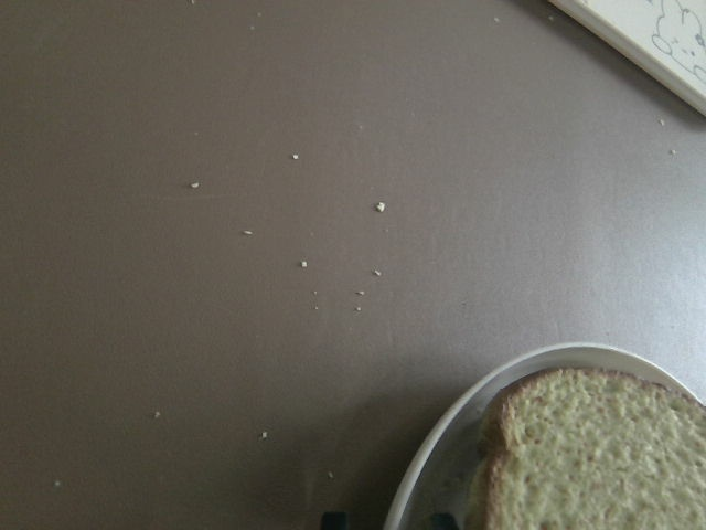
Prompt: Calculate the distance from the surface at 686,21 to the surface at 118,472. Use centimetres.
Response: 44.2

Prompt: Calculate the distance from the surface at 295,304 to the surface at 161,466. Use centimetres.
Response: 6.7

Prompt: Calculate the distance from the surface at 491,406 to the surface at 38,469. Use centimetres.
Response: 13.8

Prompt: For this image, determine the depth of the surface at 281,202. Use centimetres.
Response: 19.5

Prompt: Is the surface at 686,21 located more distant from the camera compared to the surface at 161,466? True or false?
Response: true

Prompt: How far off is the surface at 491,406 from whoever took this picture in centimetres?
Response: 17.2

